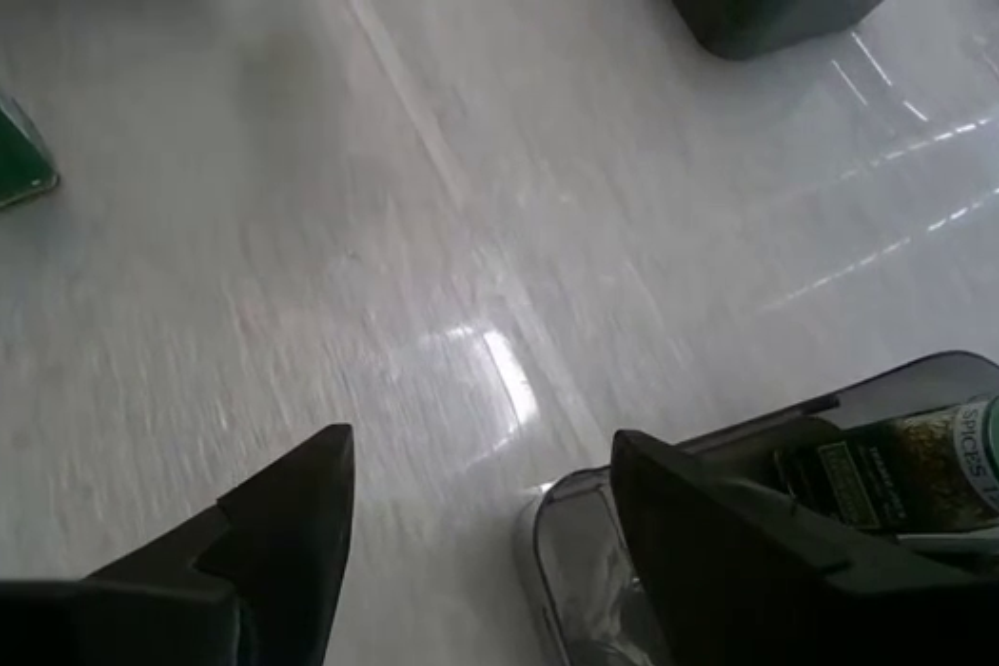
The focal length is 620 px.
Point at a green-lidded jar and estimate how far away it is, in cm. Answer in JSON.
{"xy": [925, 472], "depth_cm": 21.4}
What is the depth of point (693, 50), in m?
0.378
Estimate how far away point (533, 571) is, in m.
0.277
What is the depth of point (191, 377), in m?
0.299
